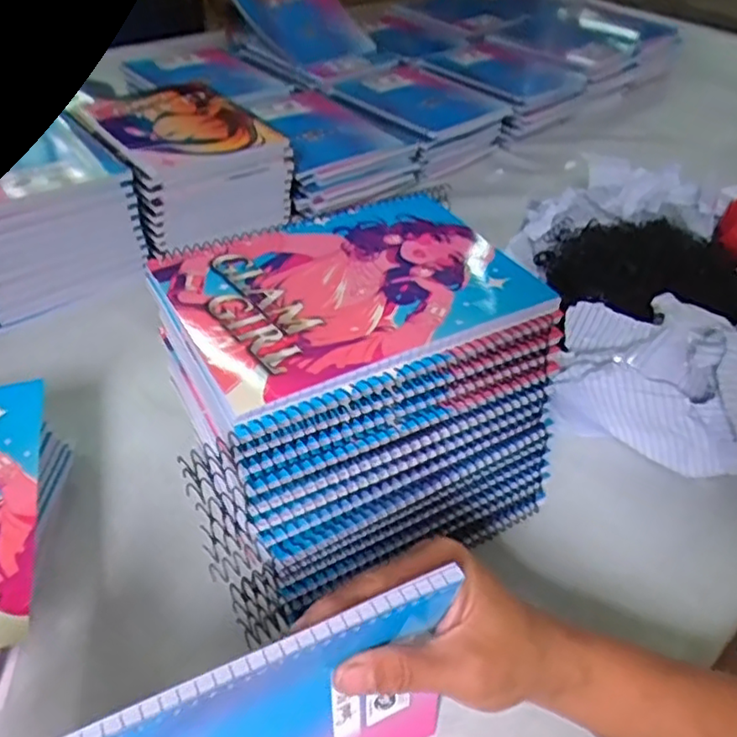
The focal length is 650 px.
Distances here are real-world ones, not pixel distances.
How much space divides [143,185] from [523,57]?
740 millimetres

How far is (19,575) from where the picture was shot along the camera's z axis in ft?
1.145

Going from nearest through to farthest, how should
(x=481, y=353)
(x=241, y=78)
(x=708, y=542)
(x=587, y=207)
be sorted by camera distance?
(x=481, y=353) → (x=708, y=542) → (x=587, y=207) → (x=241, y=78)

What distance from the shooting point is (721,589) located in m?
0.425

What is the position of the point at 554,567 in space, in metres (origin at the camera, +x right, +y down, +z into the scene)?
(0.122, 0.131, 0.428)

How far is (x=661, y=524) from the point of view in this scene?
1.515ft

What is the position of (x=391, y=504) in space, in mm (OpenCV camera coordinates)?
(13, 76, 366)

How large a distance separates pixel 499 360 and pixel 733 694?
191 millimetres

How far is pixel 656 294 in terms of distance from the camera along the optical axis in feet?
1.649

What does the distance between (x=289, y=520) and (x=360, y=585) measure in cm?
8.0

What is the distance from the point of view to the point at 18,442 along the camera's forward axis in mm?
417

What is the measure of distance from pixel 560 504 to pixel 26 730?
352mm

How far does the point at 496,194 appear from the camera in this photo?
847mm

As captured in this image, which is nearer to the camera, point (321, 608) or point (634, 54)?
point (321, 608)

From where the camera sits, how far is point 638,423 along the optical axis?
1.598 ft

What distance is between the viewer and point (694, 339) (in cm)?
46.8

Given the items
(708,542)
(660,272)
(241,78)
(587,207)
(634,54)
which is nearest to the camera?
(708,542)

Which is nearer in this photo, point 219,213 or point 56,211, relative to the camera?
point 56,211

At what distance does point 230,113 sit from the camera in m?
0.682

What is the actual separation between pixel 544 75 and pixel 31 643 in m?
1.034

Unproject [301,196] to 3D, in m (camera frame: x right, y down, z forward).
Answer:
(-0.074, -0.191, 0.718)

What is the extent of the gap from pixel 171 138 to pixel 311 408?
0.440 m
